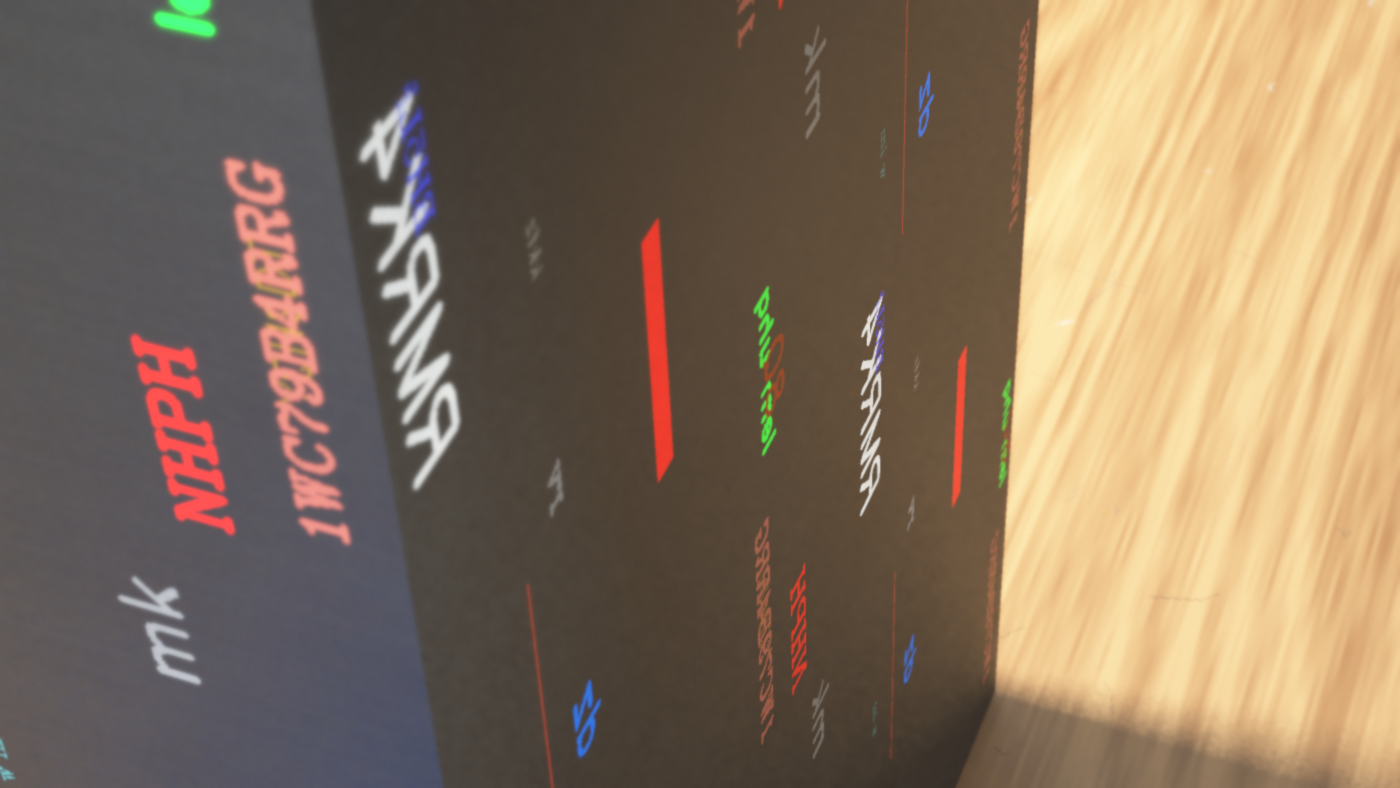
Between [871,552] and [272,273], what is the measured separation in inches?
7.16

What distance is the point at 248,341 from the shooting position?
19.0 cm

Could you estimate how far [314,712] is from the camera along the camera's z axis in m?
0.220

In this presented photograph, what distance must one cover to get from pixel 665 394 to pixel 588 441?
0.020 metres

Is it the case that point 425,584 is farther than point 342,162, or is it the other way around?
point 425,584

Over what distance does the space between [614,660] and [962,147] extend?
11.9cm

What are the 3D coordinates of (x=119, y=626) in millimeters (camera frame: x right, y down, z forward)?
(-51, 20, 223)

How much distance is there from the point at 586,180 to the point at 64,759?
7.7cm

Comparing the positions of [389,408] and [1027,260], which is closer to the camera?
[389,408]

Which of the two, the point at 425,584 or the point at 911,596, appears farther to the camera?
the point at 911,596

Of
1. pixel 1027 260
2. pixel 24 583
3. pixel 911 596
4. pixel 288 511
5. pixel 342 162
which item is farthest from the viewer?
pixel 1027 260

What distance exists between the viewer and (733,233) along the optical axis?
26.1 cm

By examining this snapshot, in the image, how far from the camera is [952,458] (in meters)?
0.392

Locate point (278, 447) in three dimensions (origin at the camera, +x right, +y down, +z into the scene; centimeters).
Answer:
(-3.3, 0.4, 19.7)

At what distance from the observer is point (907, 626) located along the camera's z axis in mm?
390

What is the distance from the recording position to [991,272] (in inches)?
15.23

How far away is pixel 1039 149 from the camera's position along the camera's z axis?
60.1 centimetres

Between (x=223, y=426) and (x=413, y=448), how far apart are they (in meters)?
0.015

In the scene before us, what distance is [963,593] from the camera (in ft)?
1.400

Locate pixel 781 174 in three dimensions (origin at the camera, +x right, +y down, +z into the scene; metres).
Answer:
(0.009, -0.023, 0.272)

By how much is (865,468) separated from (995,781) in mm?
143

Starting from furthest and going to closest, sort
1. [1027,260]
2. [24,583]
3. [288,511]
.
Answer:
[1027,260]
[24,583]
[288,511]

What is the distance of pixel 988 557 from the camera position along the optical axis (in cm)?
44.1
